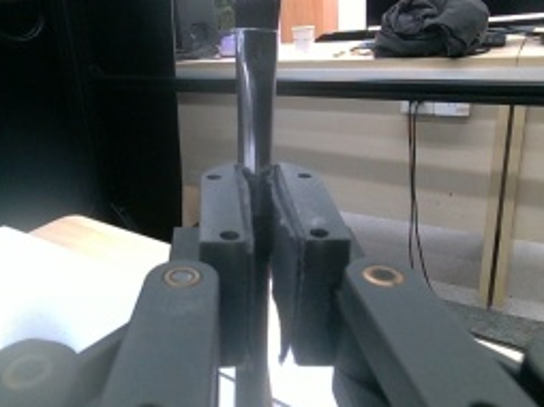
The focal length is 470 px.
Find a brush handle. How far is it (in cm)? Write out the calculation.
Pixel: (255, 41)
Edges: (257, 28), (257, 174)
Size in pixels = 174 − 28 = 146 px
Real size ≈ 3.3 cm
Distance from the camera = focal length × real size / size in pixels = 470 × 3.3 / 146 = 10.6 cm
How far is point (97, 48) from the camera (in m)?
1.484
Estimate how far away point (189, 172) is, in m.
1.873
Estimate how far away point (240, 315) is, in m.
0.081
